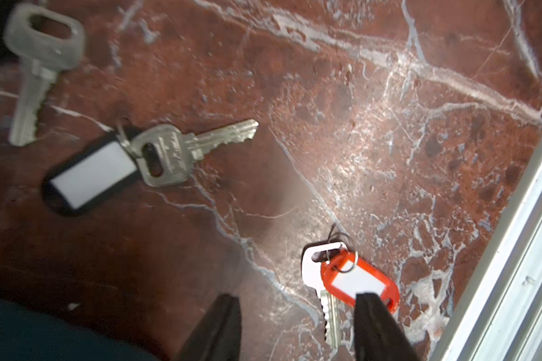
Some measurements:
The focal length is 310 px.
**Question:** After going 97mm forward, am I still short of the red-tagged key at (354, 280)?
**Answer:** No

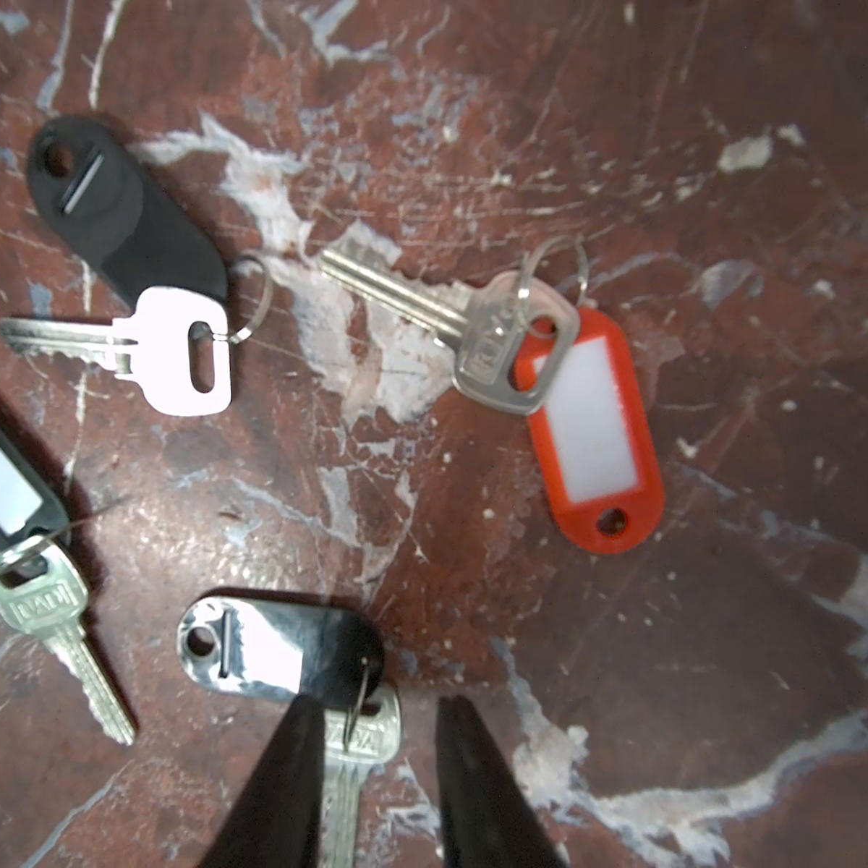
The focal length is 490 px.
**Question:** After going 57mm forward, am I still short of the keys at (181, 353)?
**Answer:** No

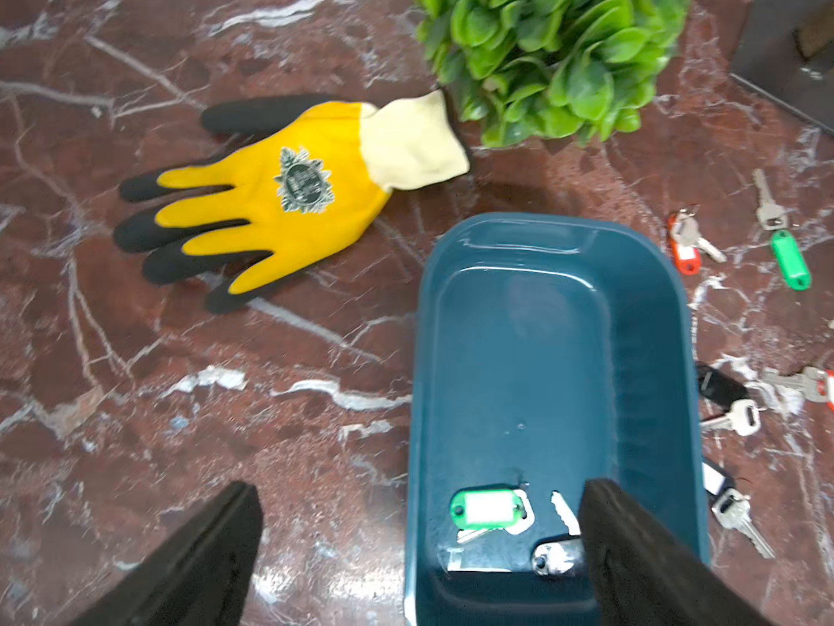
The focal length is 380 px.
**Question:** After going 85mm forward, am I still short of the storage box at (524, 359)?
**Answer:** Yes

